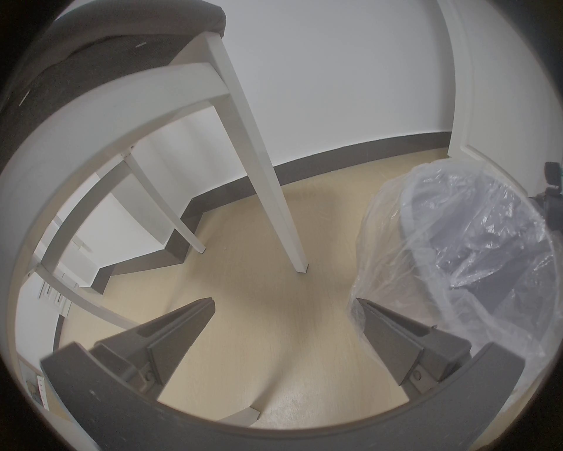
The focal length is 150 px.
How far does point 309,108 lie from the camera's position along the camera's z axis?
431mm

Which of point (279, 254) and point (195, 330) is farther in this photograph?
point (279, 254)

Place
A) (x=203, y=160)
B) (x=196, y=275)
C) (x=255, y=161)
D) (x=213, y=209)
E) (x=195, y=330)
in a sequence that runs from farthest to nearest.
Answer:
(x=213, y=209)
(x=203, y=160)
(x=196, y=275)
(x=255, y=161)
(x=195, y=330)

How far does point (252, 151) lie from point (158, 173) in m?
0.555

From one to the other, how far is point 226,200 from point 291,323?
564mm

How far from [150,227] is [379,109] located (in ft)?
3.000

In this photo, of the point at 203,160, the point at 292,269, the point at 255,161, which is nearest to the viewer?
the point at 255,161

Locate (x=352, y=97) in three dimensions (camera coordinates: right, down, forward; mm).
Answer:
(249, -448, 399)

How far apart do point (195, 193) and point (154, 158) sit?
0.231m

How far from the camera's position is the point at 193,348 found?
276 millimetres

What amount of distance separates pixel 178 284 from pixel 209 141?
0.515 metres

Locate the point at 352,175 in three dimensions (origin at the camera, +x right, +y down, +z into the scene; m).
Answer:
(0.278, -0.196, 0.543)

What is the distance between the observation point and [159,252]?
1.461 ft

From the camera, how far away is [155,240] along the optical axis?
414 mm

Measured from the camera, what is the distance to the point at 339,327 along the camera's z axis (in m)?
0.243

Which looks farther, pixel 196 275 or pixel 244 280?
pixel 196 275

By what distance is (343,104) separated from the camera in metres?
0.419

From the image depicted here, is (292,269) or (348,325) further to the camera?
(292,269)

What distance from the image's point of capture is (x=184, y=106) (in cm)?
7.4

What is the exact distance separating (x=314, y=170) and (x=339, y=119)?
0.727 feet

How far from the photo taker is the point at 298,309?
0.962 feet

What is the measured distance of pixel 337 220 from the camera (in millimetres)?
422

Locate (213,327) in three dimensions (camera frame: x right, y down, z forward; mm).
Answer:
(-169, 250, 308)
